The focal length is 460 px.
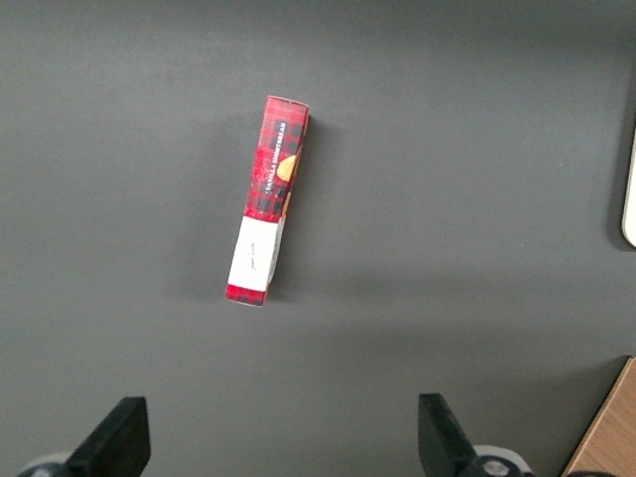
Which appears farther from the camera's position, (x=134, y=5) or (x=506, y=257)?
(x=506, y=257)

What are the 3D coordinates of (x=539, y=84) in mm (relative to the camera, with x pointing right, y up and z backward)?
(252, 175, -531)

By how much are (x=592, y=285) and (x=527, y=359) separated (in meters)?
0.121

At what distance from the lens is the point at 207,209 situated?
0.543m

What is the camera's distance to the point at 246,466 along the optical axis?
0.601m

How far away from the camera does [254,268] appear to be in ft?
1.558

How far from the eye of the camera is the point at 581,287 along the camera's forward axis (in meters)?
0.570

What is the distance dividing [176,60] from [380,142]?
0.807 ft

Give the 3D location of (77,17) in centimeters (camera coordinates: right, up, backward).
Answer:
(-26.3, 24.1, -50.6)

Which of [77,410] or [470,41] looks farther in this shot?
[77,410]

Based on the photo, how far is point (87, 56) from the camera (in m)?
0.513

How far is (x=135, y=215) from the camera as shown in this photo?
542 millimetres

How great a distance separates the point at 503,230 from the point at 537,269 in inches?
2.62

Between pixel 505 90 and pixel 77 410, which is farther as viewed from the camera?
pixel 77 410

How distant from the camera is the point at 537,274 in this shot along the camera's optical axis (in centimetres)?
56.6

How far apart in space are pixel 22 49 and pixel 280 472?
0.595 m

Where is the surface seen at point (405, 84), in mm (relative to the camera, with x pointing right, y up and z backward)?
(99, 173, -526)

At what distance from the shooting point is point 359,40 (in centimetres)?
51.7

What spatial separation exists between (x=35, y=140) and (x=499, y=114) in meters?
0.530

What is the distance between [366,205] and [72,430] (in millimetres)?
499

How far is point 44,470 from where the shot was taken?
0.098 metres
